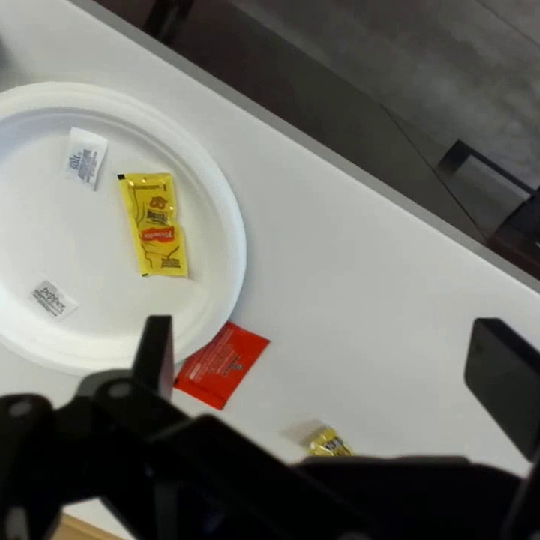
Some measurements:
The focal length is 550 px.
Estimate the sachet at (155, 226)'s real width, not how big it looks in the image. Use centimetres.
3.4 centimetres
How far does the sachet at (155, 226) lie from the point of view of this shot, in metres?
0.385 metres
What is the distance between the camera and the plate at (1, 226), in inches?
15.7 inches
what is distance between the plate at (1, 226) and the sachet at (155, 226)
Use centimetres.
11.4 centimetres
